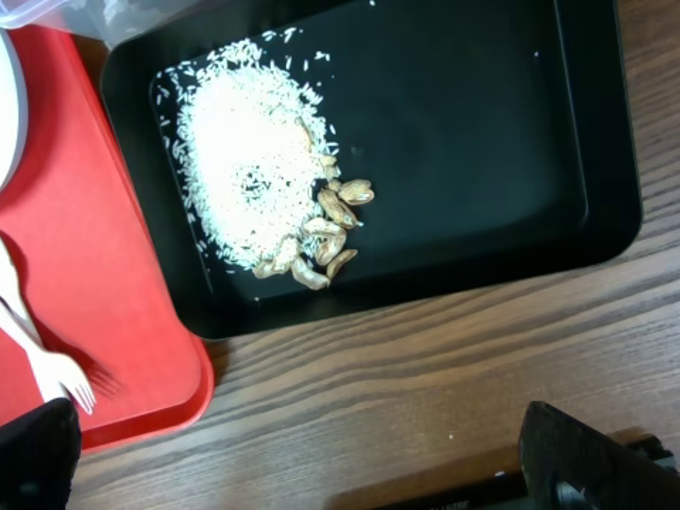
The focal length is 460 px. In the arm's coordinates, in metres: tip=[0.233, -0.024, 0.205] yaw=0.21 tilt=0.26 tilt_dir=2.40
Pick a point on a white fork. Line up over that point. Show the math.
White fork: pixel (58, 363)
Where the gripper would land: (350, 238)
Gap right in the picture ≈ -0.223 m
Gap up in the picture ≈ -0.106 m
Picture right, in the arm's axes = (cos(yaw), sin(yaw)) = (cos(0.21), sin(0.21)) = (0.978, 0.208)
Picture up, in the arm's axes = (-sin(yaw), cos(yaw)) = (-0.208, 0.978)
Move = gap right · picture right + gap up · picture up = -0.223 · (0.978, 0.208) + (-0.106) · (-0.208, 0.978) = (-0.196, -0.150) m
Target = tip + move = (0.233, -0.024) + (-0.196, -0.150) = (0.037, -0.174) m
Length of the move = √((-0.196)² + (-0.150)²) = 0.247 m
Lined up already (within 0.02 m)? 0.247 ≥ 0.02, so no
